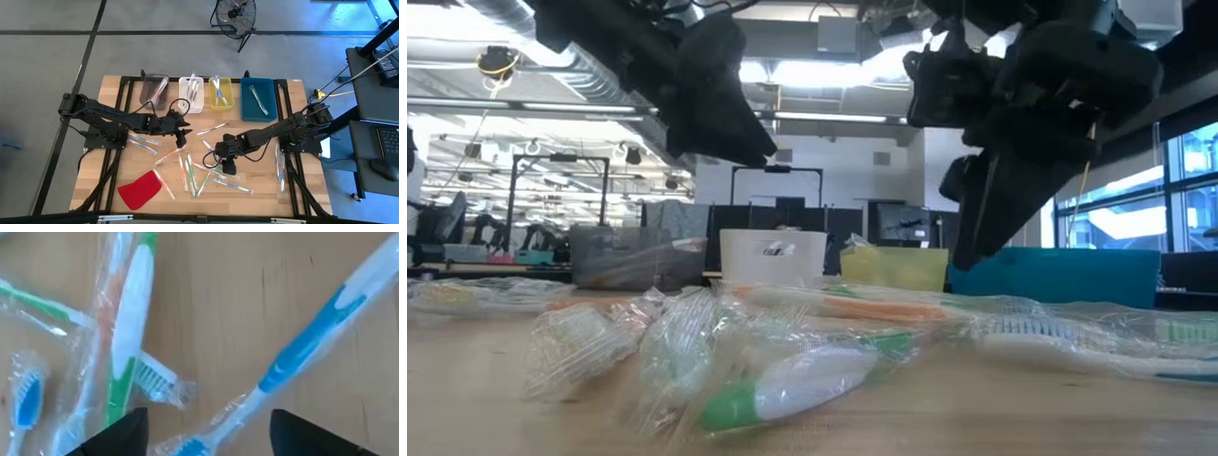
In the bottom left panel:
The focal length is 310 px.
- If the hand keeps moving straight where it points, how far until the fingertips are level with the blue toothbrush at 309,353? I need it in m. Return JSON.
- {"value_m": 0.04}
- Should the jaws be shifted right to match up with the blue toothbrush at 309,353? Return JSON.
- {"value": true}
